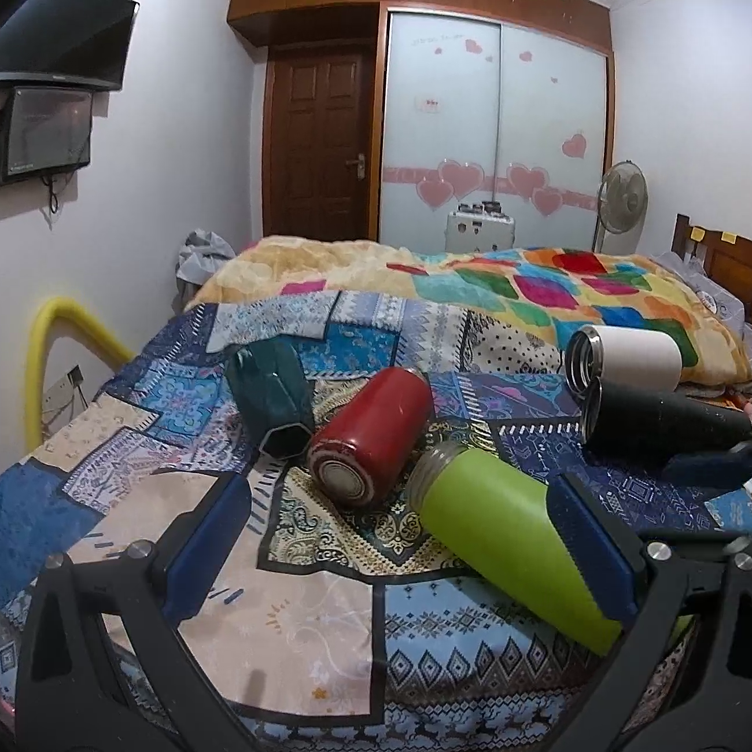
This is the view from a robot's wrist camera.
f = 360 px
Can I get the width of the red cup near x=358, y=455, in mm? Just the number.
57
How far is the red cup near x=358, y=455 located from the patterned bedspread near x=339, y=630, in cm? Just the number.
10.4
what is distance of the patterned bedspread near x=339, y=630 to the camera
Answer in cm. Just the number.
14.5
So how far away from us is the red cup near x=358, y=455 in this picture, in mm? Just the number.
208
